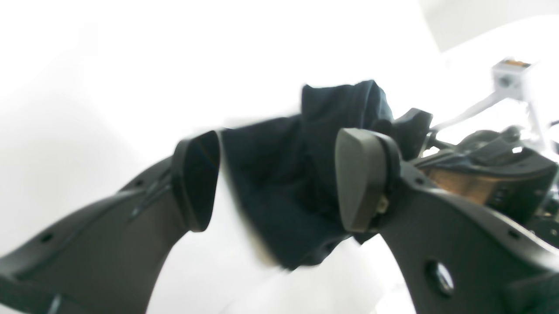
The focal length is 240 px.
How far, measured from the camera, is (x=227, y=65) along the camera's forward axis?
25.7cm

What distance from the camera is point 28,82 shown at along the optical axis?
170 millimetres

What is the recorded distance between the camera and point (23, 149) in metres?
0.16

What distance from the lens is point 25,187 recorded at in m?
0.15

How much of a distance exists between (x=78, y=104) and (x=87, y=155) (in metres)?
0.04

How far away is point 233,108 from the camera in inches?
9.66

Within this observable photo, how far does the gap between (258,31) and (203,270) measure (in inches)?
10.76

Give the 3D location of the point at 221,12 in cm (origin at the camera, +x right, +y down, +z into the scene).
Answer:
(-7.4, -17.3, 27.8)

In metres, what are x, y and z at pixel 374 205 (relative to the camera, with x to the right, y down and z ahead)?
(0.031, 0.016, 0.082)

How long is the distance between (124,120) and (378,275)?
1.061ft

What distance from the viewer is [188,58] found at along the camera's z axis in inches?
9.35

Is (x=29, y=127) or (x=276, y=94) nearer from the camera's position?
(x=29, y=127)

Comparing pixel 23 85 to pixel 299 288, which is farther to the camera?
pixel 299 288

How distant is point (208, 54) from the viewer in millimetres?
250

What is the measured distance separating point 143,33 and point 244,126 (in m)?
0.13

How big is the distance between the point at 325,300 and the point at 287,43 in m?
0.31

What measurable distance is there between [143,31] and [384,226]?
0.863 ft

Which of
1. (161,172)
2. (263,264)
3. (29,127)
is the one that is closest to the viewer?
(161,172)

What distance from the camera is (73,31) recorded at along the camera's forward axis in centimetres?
19.4

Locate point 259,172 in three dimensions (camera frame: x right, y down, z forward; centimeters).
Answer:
(-2.6, 1.4, 24.7)

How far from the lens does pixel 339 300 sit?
257mm

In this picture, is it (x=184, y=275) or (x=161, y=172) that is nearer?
(x=161, y=172)

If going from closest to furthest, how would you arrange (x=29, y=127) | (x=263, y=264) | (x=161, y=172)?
1. (x=161, y=172)
2. (x=29, y=127)
3. (x=263, y=264)
